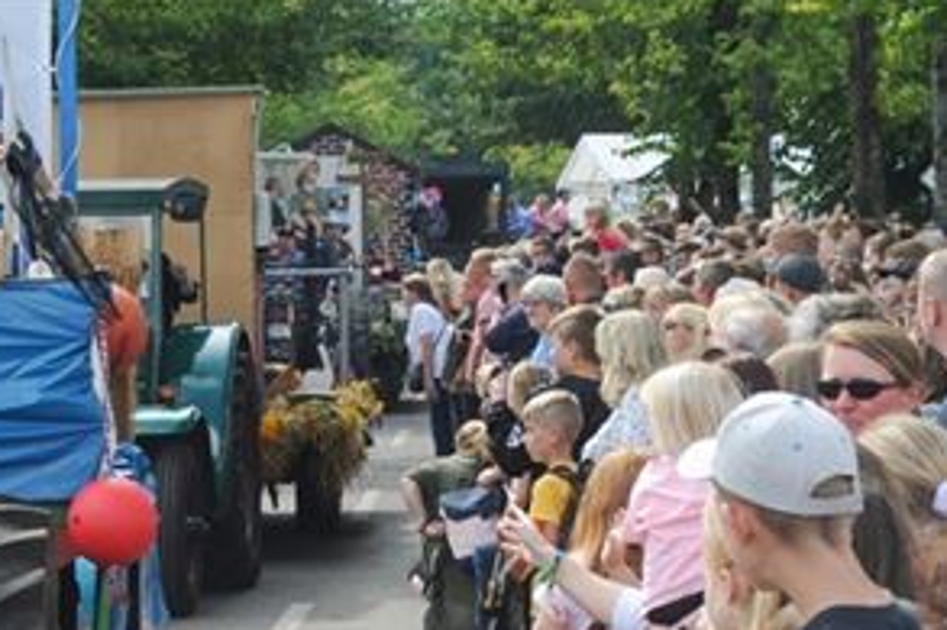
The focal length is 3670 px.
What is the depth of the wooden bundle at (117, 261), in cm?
1583.6
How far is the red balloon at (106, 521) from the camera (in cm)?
1053.9
